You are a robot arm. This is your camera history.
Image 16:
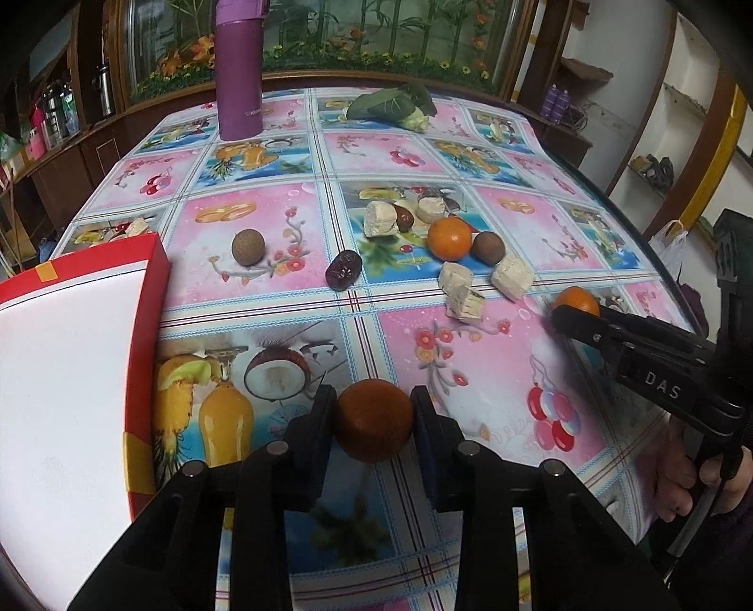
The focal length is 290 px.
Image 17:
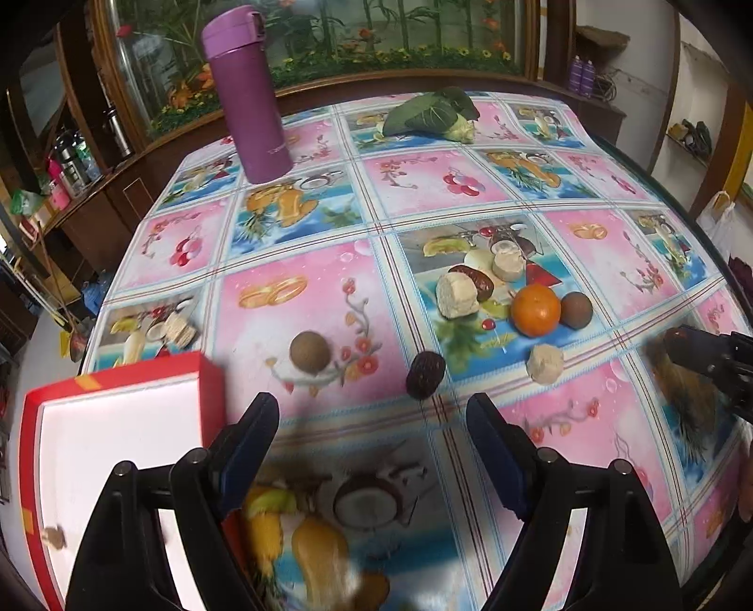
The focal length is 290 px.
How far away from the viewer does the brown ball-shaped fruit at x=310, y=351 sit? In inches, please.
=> Roughly 6.1 inches
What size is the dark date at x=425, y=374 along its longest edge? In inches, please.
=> Roughly 1.0 inches
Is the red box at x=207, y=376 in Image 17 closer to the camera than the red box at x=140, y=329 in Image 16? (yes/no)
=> No
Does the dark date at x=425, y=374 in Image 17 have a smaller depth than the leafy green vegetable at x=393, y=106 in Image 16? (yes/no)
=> Yes
